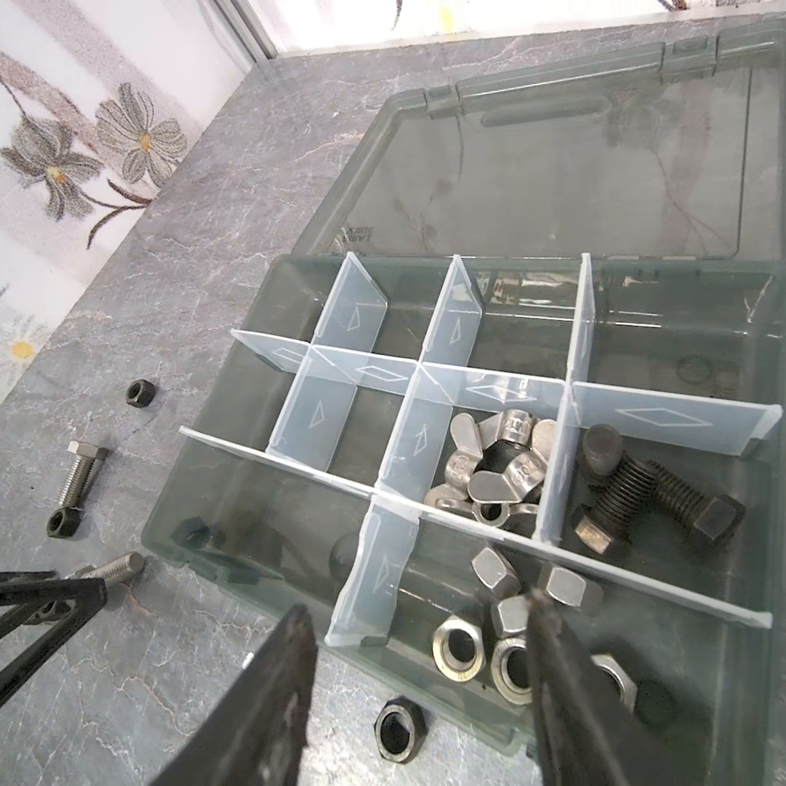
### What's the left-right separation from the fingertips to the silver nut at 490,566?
Right 0.035 meters.

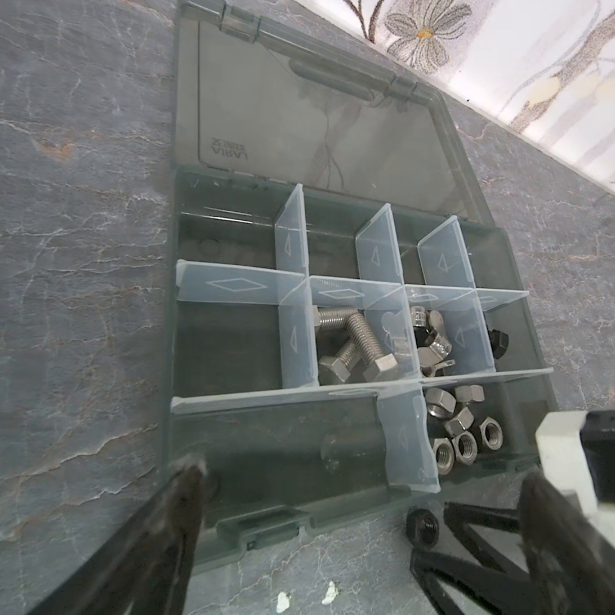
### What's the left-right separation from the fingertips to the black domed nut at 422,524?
Right 0.044 meters.

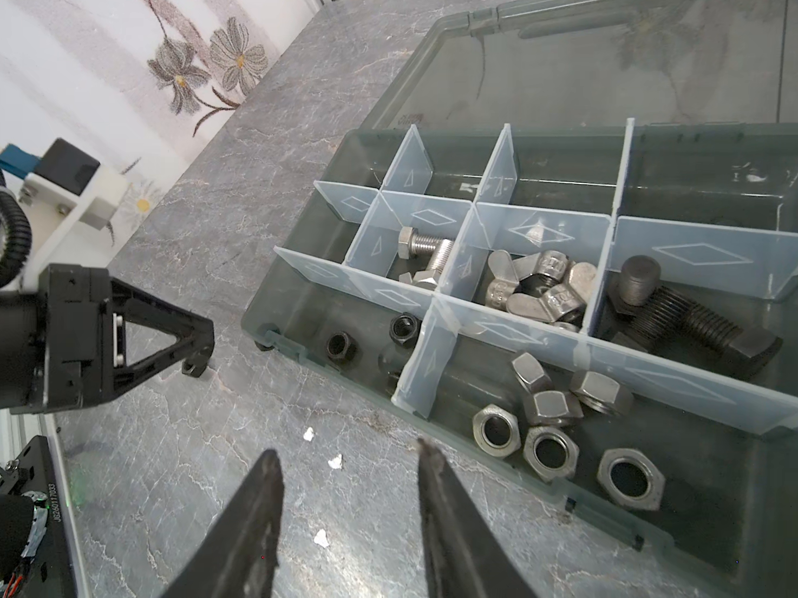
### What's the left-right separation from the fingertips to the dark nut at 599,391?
Right 0.124 meters.

